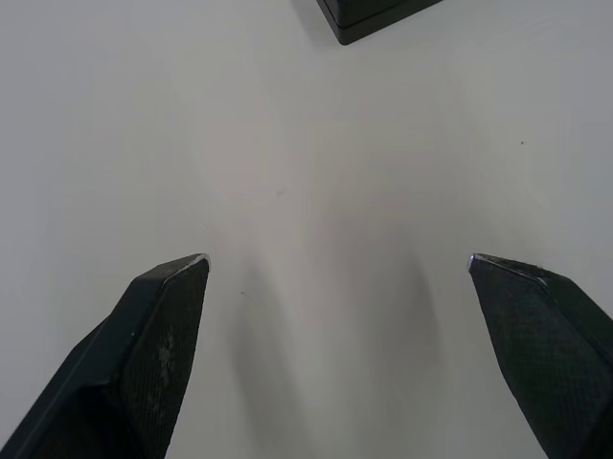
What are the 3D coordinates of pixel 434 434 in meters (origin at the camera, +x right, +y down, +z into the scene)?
(0.036, 0.059, 0.105)

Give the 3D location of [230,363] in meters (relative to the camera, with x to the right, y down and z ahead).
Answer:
(-0.024, 0.043, 0.118)

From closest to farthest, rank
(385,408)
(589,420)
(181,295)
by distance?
(589,420), (181,295), (385,408)

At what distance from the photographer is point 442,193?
0.123 m

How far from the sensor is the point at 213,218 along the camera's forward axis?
13.0cm

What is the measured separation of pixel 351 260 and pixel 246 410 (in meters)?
0.056

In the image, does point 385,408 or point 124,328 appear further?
point 385,408

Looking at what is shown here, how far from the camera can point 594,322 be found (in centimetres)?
6.3

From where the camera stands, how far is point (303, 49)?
0.142 metres

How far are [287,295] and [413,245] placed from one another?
0.141 ft

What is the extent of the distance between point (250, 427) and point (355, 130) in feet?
0.331

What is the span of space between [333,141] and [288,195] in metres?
0.025

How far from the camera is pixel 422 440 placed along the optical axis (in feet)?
0.346

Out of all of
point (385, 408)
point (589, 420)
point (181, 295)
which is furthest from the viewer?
point (385, 408)

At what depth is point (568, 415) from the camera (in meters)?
0.063

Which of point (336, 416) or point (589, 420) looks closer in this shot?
point (589, 420)

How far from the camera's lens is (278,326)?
119 mm

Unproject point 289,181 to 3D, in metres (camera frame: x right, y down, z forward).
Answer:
(-0.006, -0.015, 0.130)

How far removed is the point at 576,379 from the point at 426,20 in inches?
4.98

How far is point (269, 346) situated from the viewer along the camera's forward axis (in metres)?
0.118

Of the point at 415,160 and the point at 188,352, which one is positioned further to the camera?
the point at 415,160

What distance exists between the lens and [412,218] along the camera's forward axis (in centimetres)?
12.3

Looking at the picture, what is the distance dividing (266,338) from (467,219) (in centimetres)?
7.4
